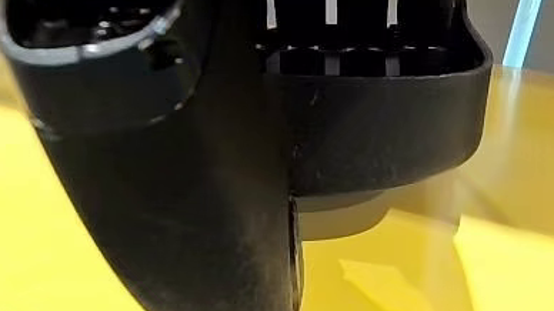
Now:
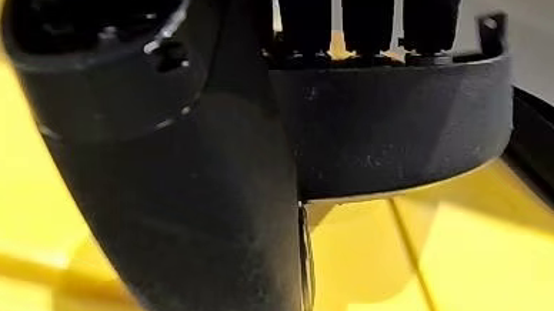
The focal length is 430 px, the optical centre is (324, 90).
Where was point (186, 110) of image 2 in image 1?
on the gripper
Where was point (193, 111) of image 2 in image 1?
on the gripper
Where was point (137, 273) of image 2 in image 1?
on the gripper
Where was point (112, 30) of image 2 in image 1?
on the gripper
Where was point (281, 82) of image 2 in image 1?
on the gripper
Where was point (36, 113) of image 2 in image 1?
on the gripper
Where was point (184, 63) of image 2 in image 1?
on the gripper
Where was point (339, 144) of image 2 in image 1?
moved
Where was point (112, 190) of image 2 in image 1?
on the gripper
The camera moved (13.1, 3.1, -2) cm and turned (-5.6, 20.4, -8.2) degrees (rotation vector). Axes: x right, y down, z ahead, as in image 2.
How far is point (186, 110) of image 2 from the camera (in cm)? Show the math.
In image 1: it moves with the camera, so can't triangulate
Depth by eye: about 6.1 cm
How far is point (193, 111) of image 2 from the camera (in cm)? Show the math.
In image 1: it moves with the camera, so can't triangulate
Depth by eye: about 6.2 cm
